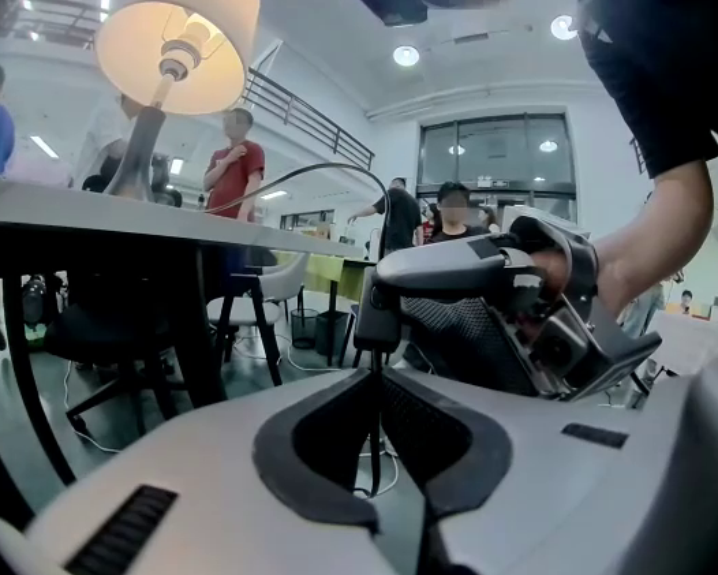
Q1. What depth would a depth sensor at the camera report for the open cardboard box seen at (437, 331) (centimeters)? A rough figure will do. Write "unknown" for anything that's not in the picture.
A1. unknown

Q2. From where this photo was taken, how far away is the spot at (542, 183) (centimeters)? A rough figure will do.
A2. 283

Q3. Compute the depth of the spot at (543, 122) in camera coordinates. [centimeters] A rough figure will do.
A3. 259

